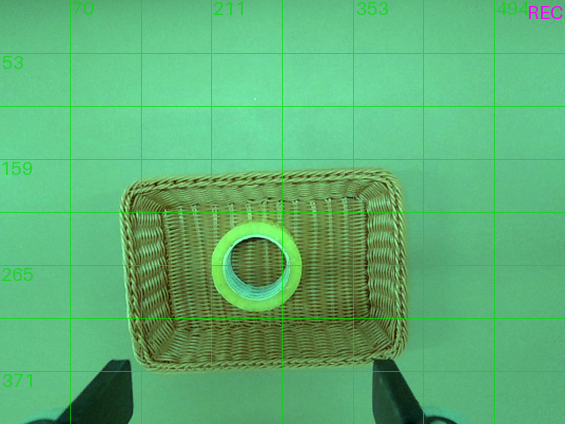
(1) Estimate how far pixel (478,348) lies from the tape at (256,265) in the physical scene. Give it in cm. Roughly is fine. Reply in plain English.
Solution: The real-world distance between the tape at (256,265) and pixel (478,348) is approximately 34 cm.
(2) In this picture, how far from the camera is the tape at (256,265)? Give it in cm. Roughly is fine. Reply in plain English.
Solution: From the viewpoint of this photo, the tape at (256,265) is 56 cm away.
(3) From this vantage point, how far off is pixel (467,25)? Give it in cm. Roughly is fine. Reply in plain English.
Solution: Looking through the camera, pixel (467,25) is about 55 cm away.
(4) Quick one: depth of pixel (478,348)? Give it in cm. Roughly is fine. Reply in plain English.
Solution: Seen from the camera, pixel (478,348) lies at a depth of 58 cm.
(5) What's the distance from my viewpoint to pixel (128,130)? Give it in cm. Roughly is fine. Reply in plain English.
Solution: Pixel (128,130) sits 55 cm from the camera.
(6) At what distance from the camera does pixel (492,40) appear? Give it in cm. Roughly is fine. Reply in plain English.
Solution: Seen from the camera, pixel (492,40) lies at a depth of 55 cm.
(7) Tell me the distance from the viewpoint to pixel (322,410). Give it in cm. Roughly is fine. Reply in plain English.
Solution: The range from the camera to pixel (322,410) is 58 cm.
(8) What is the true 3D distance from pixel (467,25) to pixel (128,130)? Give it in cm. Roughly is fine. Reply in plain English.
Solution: The real-world distance between pixel (467,25) and pixel (128,130) is approximately 48 cm.
